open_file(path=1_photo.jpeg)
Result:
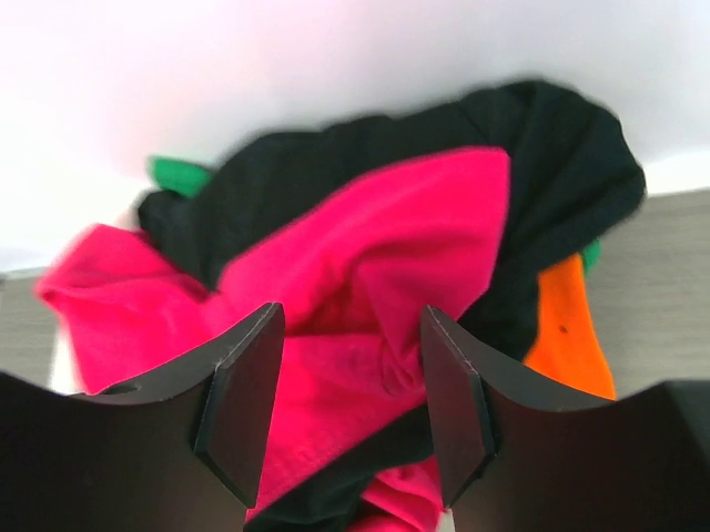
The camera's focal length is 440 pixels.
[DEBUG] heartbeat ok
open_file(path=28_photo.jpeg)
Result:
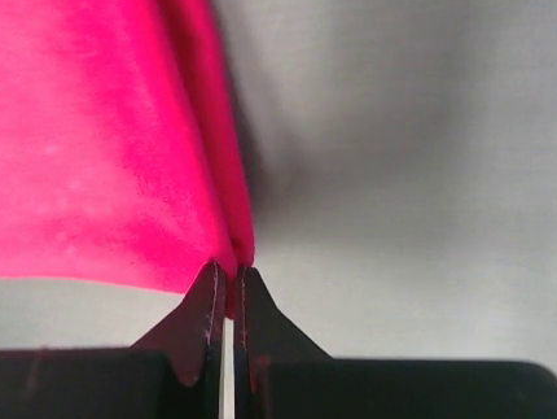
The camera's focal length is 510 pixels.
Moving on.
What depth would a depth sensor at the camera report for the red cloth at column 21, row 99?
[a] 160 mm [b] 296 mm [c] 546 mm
a
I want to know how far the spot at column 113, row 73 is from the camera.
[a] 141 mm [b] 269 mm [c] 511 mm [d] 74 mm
a
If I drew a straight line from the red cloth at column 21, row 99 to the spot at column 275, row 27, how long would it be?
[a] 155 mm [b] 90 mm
b
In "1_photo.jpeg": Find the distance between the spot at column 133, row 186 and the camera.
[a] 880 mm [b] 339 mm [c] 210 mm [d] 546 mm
b
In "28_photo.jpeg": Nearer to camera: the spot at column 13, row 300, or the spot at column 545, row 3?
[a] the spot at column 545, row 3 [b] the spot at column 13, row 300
a
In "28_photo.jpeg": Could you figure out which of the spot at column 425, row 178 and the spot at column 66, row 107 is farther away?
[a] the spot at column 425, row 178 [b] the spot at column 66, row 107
b
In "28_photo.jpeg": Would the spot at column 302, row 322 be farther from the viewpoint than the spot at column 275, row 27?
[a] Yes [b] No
a
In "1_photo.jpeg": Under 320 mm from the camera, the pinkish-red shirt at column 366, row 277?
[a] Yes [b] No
a
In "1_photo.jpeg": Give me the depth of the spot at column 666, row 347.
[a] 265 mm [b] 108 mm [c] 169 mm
a
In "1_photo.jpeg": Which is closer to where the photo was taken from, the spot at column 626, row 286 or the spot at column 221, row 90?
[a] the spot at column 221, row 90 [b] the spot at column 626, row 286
a
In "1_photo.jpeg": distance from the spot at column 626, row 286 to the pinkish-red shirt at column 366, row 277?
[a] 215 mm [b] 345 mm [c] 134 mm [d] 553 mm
a
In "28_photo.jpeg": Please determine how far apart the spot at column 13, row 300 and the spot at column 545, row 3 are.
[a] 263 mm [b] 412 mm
a
